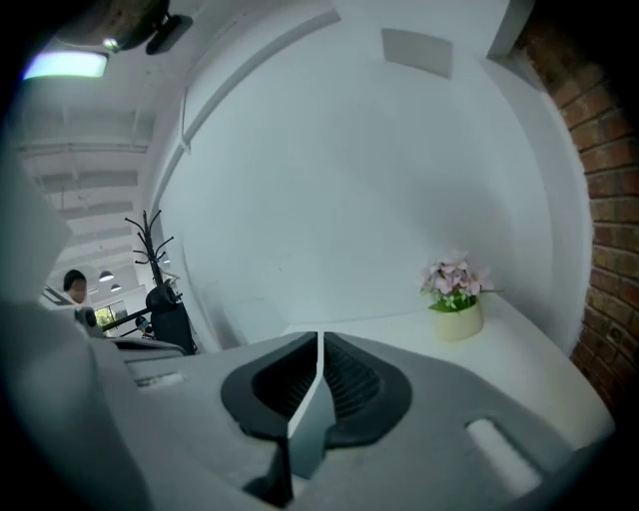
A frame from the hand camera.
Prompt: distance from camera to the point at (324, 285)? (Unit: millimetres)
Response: Roughly 561 mm.

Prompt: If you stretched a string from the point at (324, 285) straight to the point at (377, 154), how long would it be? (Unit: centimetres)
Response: Roughly 49.1 cm.

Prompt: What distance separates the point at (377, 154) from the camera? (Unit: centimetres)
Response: Roughly 40.6 cm.

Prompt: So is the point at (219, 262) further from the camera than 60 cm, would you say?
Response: Yes.

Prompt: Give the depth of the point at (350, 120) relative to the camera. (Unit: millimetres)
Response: Roughly 410 mm.

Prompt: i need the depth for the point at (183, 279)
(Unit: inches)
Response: Roughly 46.5 in.

